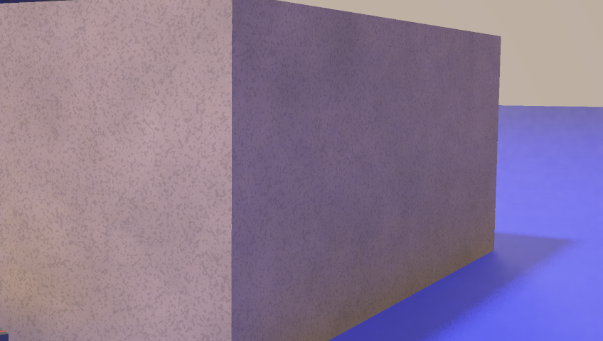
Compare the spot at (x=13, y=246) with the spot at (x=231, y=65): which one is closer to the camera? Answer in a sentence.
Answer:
Comparing how far the spot at (x=13, y=246) and the spot at (x=231, y=65) are from the camera, the nearer is the spot at (x=231, y=65).
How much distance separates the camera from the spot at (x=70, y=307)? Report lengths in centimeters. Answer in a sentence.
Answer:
The picture puts the spot at (x=70, y=307) at a depth of 42.4 centimeters.
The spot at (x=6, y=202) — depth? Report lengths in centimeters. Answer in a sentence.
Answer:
In camera coordinates, the spot at (x=6, y=202) has a depth of 43.8 centimeters.
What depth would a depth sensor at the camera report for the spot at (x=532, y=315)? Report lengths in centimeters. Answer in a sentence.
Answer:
The camera sees the spot at (x=532, y=315) at a depth of 51.4 centimeters.
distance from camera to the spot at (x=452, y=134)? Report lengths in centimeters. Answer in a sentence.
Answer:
Measured from the camera, the spot at (x=452, y=134) is 61.0 centimeters away.
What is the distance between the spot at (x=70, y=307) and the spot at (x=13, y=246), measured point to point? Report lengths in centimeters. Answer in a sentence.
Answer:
As the crow flies, the spot at (x=70, y=307) to the spot at (x=13, y=246) is 4.5 centimeters.
